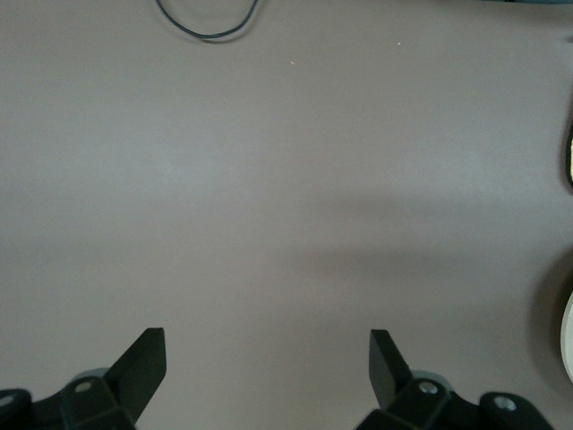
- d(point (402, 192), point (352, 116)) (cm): 13.3
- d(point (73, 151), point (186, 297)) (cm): 26.8
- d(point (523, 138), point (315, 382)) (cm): 48.6
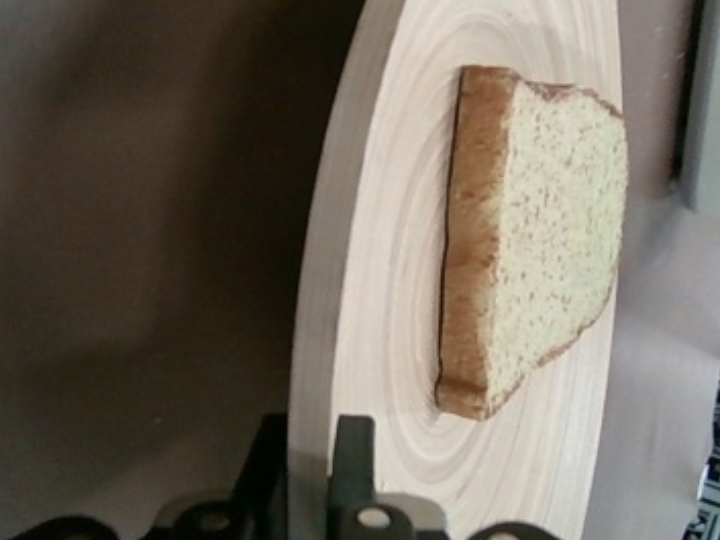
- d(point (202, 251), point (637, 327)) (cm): 53.3
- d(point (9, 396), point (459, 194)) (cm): 13.2
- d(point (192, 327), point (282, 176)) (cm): 4.7
